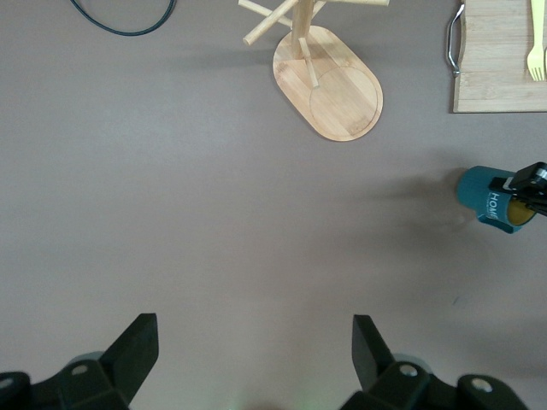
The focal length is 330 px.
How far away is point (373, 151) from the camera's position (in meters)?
0.606

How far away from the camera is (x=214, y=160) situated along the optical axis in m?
0.614

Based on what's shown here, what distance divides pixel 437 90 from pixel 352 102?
15.4cm

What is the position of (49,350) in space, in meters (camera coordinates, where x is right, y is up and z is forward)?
(-0.472, -0.296, 0.685)

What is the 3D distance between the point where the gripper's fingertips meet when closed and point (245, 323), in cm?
53.1

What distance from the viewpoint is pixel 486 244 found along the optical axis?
629mm

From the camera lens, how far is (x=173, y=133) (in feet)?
1.994

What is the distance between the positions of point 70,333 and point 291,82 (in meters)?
0.666

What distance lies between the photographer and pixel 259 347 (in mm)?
673

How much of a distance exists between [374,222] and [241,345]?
0.364 metres

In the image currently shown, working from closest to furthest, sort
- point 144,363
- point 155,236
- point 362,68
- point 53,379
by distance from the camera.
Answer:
point 53,379 → point 144,363 → point 362,68 → point 155,236

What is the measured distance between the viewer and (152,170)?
24.38 inches

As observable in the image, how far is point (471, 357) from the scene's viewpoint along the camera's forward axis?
0.666 meters

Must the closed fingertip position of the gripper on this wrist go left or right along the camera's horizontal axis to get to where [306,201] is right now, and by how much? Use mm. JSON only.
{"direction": "right", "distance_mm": 67}

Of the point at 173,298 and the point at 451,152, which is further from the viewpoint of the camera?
the point at 173,298

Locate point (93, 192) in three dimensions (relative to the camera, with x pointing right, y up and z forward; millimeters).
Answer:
(-348, 31, 628)

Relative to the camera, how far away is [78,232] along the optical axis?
2.106 feet

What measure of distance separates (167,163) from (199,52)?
0.207 metres

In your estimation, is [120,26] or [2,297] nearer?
[120,26]

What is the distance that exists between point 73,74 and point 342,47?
483 millimetres

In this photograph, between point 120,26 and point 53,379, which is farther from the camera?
point 120,26

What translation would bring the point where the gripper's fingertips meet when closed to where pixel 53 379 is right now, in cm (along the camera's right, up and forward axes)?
(-6.0, 0.8, -6.0)

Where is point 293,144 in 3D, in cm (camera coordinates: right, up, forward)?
(3.2, 11.7, 60.7)

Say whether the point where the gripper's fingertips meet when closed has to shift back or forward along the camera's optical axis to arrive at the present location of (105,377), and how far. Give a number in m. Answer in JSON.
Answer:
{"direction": "back", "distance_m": 0.063}

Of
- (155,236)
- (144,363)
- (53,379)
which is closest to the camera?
(53,379)

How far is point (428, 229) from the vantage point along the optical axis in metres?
0.627

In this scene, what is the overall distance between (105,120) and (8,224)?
0.285 metres
